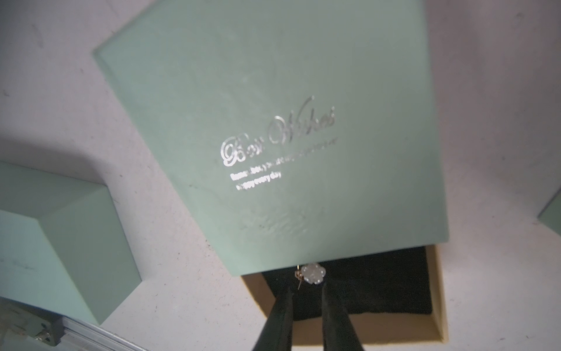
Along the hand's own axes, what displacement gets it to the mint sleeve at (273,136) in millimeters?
10 left / 71 up / 3 forward
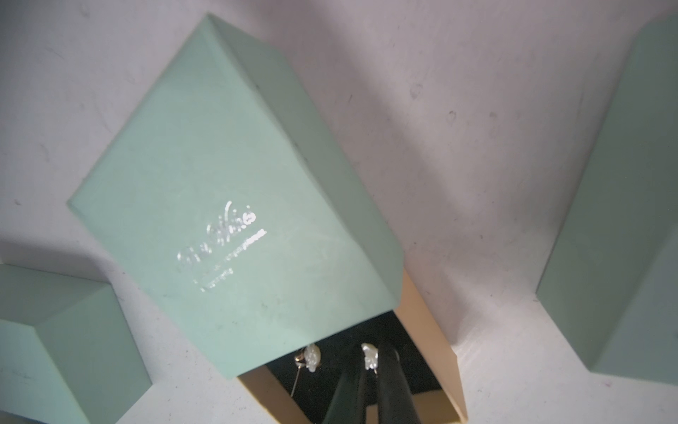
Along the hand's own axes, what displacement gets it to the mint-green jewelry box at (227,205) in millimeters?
40 left / 60 up / 1 forward
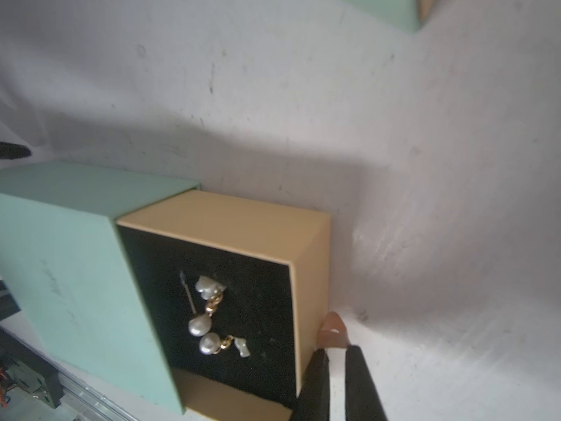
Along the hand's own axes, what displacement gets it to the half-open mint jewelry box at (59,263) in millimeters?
107 left / 26 up / 20 forward
